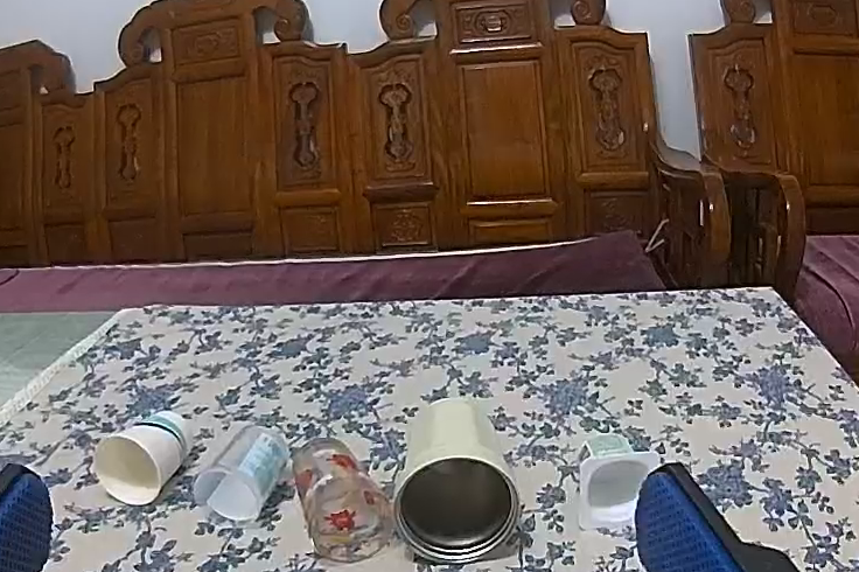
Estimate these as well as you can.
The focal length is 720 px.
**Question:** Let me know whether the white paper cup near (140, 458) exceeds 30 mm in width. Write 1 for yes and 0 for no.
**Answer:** 1

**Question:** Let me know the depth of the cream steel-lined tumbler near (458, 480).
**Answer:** about 510 mm

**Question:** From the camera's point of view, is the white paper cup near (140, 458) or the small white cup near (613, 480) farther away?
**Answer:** the white paper cup

